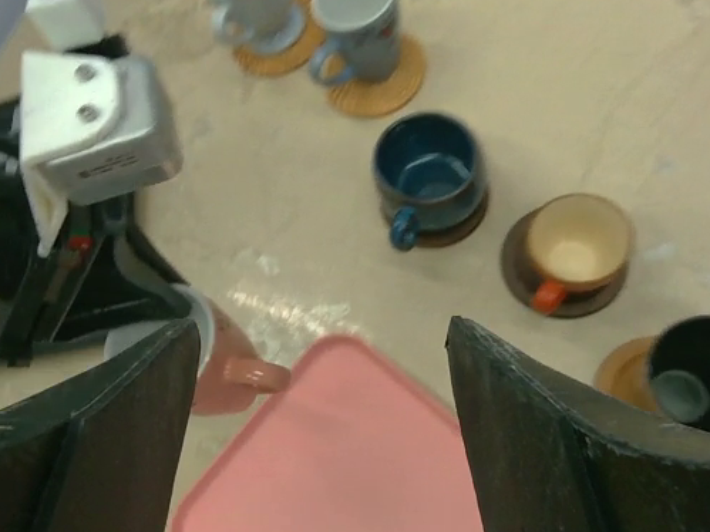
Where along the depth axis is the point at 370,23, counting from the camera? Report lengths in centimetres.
43.3 cm.
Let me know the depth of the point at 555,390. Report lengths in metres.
0.094 m.
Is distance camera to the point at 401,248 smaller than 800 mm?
Yes.
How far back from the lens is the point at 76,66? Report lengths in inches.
7.0 in.
